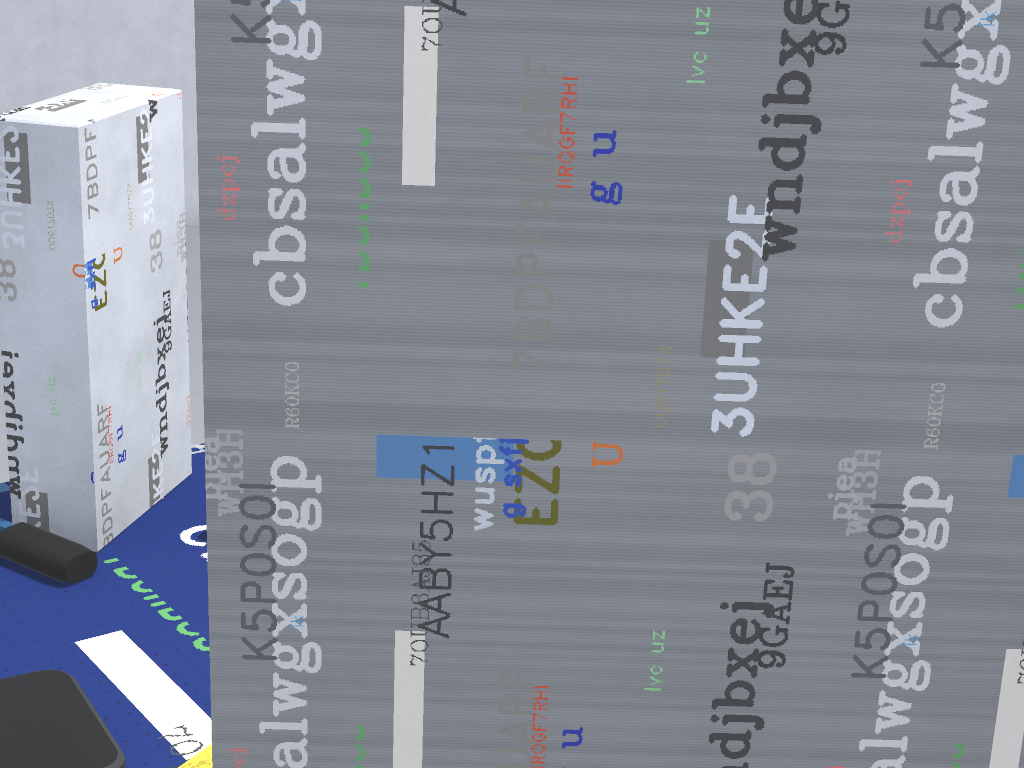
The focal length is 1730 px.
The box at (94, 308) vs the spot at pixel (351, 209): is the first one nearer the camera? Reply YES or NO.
NO
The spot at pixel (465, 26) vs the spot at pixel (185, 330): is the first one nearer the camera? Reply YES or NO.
YES
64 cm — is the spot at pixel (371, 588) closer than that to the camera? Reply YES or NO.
YES
